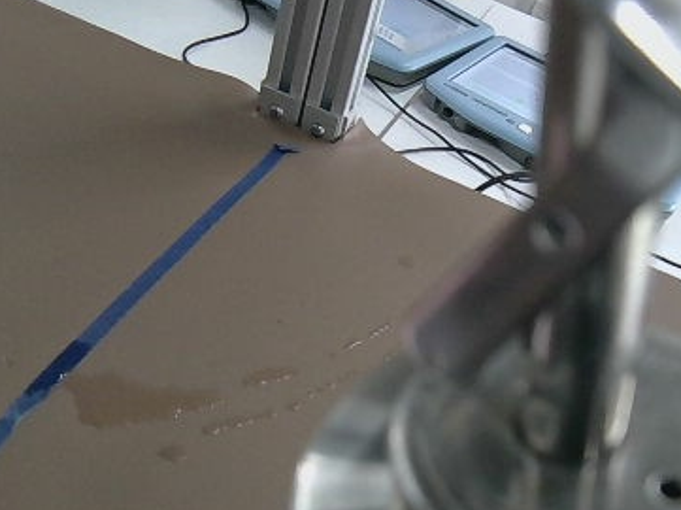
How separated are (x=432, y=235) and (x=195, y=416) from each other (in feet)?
0.754

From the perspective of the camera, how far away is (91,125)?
595 mm

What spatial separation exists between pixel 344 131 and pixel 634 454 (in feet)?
1.734

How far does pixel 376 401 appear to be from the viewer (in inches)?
5.78

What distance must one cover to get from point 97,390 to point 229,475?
0.250 ft

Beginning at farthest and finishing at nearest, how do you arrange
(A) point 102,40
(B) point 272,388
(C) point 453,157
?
(C) point 453,157 > (A) point 102,40 > (B) point 272,388

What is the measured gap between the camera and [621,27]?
103 mm

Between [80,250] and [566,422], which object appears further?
[80,250]

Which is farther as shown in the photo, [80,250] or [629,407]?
[80,250]

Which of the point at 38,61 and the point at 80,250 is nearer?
the point at 80,250

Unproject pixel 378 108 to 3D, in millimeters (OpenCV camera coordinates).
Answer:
(40, -152, 919)

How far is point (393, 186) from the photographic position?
24.52 inches

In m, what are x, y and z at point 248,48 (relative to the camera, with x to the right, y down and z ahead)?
(-0.097, -0.220, 0.963)

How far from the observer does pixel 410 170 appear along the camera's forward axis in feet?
2.106

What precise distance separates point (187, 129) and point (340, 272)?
16.3cm

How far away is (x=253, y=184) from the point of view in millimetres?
585

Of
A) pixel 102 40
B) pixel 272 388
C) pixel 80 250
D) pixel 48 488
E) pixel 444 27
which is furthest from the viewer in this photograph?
pixel 444 27

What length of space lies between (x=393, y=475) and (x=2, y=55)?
586mm

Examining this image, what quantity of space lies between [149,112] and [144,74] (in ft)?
0.174

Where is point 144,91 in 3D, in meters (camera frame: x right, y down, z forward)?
(-0.137, -0.114, 0.644)

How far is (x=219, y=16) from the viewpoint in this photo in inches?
39.62

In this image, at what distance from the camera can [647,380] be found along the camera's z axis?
13.6cm

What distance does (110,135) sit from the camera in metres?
0.593
